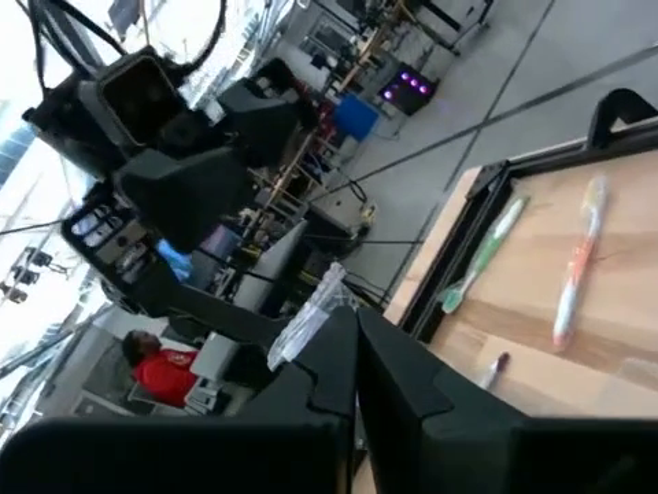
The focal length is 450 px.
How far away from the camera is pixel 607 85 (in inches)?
85.52

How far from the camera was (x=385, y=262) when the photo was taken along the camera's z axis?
10.924 ft

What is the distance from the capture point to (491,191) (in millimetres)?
649

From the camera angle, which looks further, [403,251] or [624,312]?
[403,251]

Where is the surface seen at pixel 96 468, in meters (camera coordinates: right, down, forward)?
(-0.019, 0.018, 0.035)

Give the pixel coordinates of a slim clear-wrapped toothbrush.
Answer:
[310,316]

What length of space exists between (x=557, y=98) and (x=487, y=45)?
1.818 meters

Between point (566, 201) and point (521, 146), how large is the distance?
2.268 metres

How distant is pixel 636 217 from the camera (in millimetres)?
416

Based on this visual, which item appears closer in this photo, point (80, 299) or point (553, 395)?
point (553, 395)

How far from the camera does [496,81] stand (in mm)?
3392

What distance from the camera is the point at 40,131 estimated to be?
0.301 meters

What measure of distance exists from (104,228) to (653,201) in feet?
1.486

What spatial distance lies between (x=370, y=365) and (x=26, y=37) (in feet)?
13.324

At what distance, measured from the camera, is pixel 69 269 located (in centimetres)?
466.8

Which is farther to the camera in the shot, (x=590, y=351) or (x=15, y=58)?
(x=15, y=58)

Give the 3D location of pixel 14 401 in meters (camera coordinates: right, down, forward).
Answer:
(-3.095, 1.516, 4.227)

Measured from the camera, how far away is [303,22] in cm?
528.7
